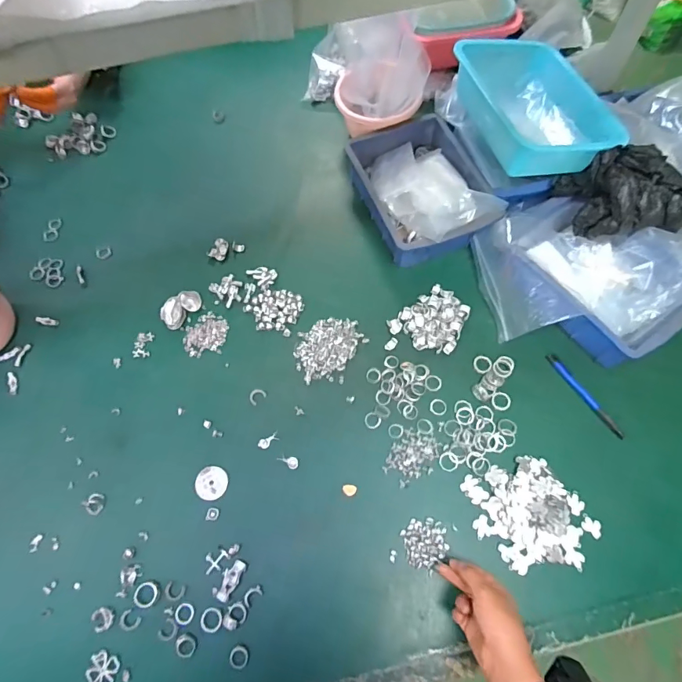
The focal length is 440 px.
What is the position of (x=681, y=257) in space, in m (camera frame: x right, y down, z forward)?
(0.462, -0.113, 0.592)

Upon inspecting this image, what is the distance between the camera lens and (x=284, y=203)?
0.78m

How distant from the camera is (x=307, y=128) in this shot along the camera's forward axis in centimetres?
85.6

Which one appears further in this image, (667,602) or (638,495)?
(638,495)

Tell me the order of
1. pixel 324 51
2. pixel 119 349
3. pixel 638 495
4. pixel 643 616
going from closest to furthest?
pixel 643 616
pixel 638 495
pixel 119 349
pixel 324 51

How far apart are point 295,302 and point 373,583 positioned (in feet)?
1.32

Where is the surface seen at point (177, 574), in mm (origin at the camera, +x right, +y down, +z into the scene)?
(-201, 287, 537)

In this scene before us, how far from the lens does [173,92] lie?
0.87m

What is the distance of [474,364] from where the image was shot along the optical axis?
0.63 metres

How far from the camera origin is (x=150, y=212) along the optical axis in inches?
30.74

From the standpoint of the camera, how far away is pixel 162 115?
2.807 ft

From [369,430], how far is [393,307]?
0.20 m

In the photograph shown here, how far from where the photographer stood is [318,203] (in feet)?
2.54

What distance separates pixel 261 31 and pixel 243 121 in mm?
629

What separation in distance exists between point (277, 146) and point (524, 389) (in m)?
0.62

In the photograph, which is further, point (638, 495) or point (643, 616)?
point (638, 495)

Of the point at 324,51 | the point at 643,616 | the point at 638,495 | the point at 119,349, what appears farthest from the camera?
the point at 324,51

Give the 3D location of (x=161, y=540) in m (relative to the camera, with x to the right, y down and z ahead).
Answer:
(-0.230, 0.255, 0.558)

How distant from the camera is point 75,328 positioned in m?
0.70

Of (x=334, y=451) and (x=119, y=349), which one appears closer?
(x=334, y=451)

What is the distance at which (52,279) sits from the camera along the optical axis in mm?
728

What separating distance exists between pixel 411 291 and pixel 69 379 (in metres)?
0.54

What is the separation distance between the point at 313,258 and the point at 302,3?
45.2 cm
